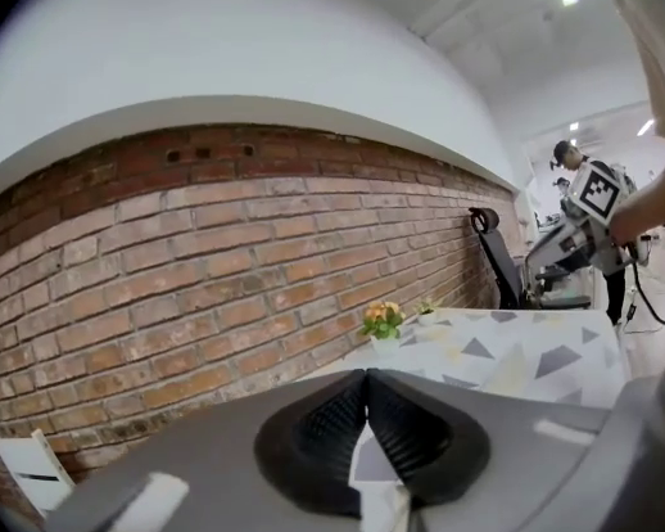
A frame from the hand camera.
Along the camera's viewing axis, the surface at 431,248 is 31in out.
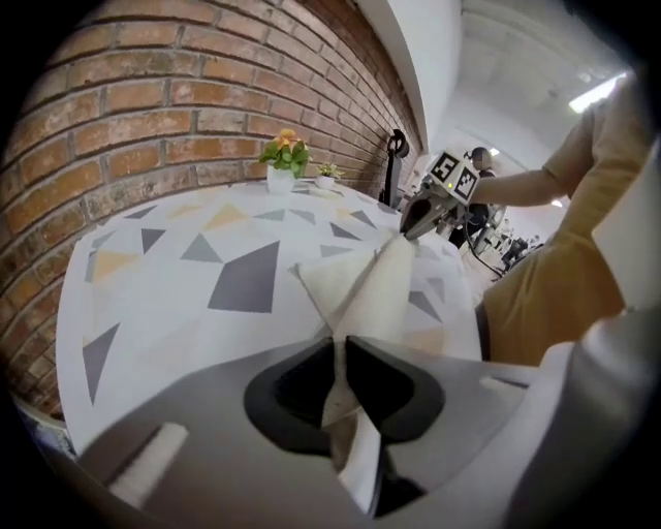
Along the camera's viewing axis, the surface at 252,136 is 12in out.
